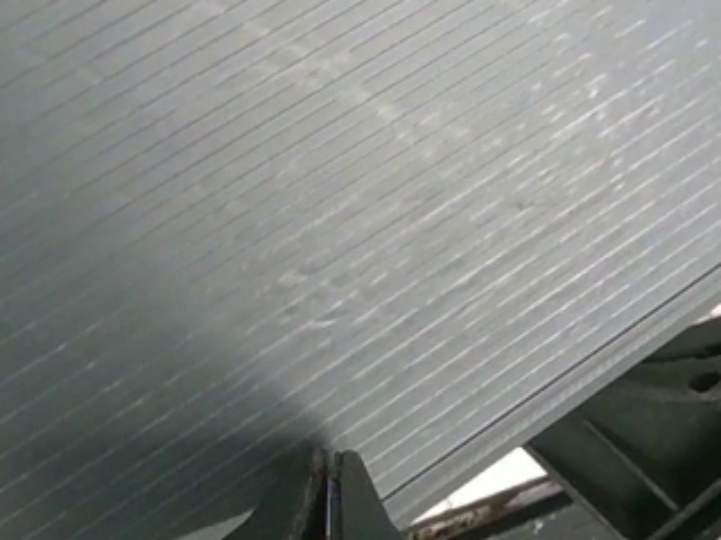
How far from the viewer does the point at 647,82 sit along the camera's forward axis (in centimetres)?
12.7

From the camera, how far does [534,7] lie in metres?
0.111

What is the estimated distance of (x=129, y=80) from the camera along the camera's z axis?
0.304 feet

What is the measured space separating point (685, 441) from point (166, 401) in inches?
7.90

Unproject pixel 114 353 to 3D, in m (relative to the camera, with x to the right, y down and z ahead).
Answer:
(-0.031, 0.011, 0.110)

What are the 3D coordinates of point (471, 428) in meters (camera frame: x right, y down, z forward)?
(0.019, 0.028, 0.154)

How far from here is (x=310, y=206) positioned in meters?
0.111

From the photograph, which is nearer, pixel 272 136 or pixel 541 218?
pixel 272 136

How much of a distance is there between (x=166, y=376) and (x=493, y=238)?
0.163 feet

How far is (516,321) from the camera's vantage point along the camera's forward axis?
14.0 cm

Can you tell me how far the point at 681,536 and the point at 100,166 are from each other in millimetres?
234

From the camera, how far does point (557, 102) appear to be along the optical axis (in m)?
0.120

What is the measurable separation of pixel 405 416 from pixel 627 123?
57 millimetres

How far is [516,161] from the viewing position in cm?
12.2

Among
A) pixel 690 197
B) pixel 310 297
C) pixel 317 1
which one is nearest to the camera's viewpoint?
pixel 317 1

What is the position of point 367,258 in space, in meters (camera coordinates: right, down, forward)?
(0.001, -0.001, 0.120)

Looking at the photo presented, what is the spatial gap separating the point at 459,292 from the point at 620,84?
0.119 ft

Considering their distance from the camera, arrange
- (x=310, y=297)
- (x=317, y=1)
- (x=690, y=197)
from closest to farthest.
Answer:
(x=317, y=1) → (x=310, y=297) → (x=690, y=197)

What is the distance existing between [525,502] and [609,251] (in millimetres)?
257

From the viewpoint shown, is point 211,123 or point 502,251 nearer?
point 211,123

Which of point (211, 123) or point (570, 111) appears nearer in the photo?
point (211, 123)

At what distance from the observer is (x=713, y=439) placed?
265 mm

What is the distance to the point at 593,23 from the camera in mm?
117
